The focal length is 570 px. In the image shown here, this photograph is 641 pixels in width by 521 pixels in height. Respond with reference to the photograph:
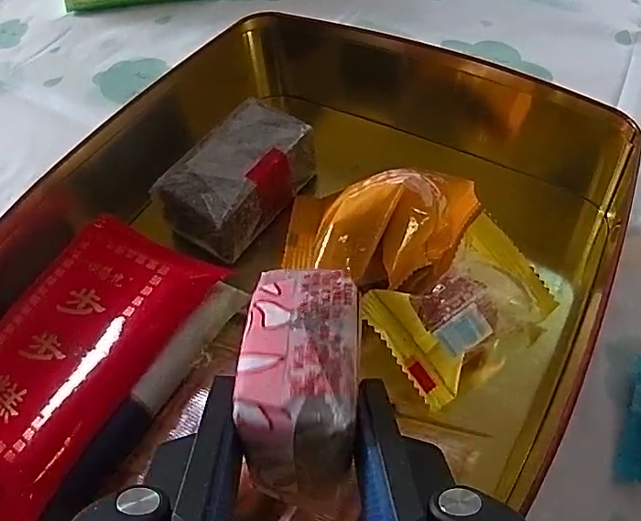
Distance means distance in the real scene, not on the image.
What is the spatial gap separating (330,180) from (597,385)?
0.135 meters

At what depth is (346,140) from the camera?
0.822 feet

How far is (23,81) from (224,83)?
0.576ft

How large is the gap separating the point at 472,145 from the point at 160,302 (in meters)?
0.146

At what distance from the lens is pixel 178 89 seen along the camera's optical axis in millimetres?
218

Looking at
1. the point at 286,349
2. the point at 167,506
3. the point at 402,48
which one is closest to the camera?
the point at 167,506

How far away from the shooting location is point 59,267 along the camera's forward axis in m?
0.180

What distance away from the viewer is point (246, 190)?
0.199 m

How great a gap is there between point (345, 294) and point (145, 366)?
7.8 cm

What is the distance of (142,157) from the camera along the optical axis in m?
0.215

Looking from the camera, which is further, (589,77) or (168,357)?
(589,77)

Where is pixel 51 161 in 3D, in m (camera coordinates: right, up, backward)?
(-0.138, 0.051, -0.264)

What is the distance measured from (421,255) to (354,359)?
7.6 cm

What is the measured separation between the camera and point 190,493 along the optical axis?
7.9 cm

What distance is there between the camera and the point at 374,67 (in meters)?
0.230

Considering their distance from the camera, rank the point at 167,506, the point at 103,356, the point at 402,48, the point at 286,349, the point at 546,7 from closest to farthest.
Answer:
the point at 167,506 → the point at 286,349 → the point at 103,356 → the point at 402,48 → the point at 546,7

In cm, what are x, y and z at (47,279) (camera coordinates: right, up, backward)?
(-9.3, -0.7, -17.6)

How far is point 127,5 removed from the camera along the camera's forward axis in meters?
0.368

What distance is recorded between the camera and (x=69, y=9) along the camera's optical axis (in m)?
0.371

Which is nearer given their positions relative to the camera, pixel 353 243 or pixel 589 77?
pixel 353 243

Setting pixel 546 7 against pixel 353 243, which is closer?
pixel 353 243

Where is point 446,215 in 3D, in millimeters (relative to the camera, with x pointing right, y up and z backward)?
(42, 15, -183)

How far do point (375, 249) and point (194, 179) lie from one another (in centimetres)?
7.3
